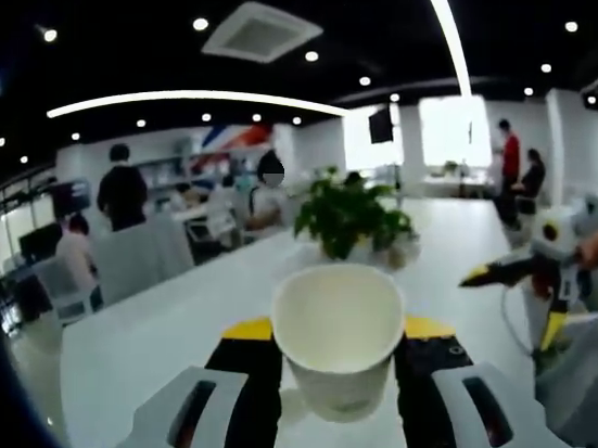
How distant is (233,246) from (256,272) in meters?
2.34

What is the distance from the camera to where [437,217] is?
1170 mm

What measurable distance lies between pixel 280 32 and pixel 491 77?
4.08 metres

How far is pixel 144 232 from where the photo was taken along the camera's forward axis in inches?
33.97

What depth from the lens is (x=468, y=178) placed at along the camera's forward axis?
2.52 m

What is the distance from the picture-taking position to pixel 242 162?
14.158 ft

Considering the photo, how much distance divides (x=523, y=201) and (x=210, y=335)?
9.562ft

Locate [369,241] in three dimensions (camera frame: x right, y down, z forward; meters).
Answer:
(0.237, 0.059, 0.756)

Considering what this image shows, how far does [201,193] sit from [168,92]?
264.2 cm

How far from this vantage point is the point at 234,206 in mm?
2868

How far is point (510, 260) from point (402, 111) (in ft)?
19.55

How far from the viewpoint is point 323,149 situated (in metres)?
6.62

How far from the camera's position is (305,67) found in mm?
3418

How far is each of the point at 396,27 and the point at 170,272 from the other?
3.46 m

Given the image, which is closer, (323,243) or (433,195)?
(323,243)

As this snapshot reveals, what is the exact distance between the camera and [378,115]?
6.283ft

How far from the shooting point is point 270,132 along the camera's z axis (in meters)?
6.35

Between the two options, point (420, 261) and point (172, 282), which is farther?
point (172, 282)

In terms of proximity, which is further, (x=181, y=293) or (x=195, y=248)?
(x=195, y=248)

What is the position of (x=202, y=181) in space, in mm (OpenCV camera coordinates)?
(-2241, -945, 4945)

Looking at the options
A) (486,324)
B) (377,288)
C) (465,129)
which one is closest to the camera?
(377,288)

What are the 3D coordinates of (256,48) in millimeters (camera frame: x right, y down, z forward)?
(-525, -1842, 1913)

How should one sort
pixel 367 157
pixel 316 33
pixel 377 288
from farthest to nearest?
pixel 367 157 > pixel 316 33 > pixel 377 288
